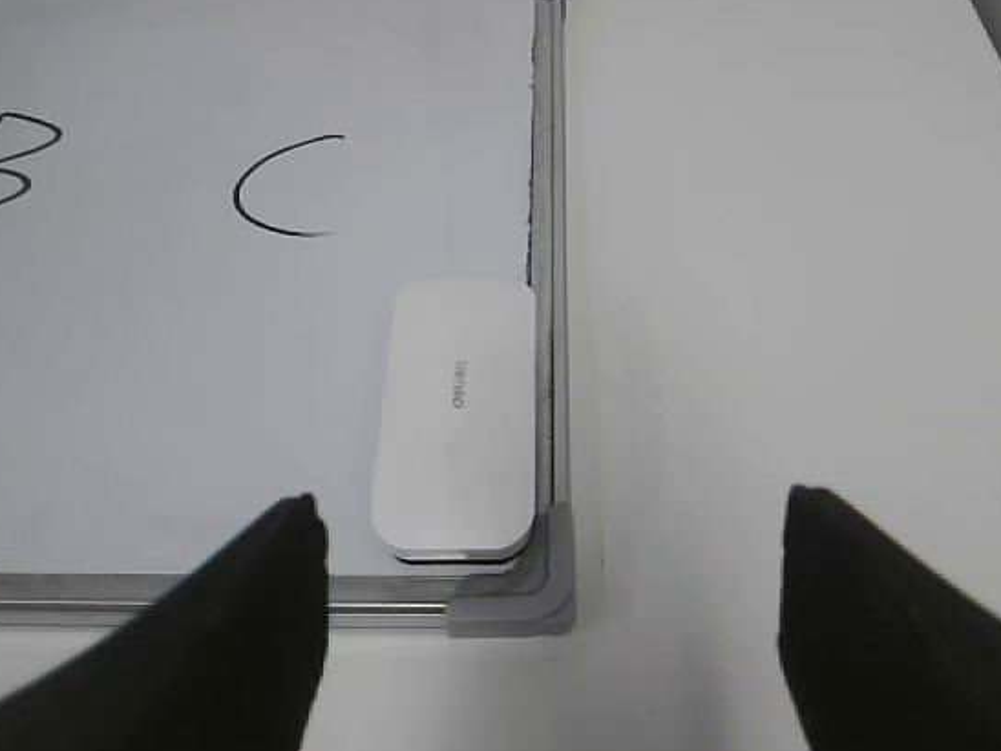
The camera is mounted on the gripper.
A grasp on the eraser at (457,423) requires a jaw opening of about 61 millimetres.
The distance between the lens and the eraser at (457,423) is 355 millimetres.
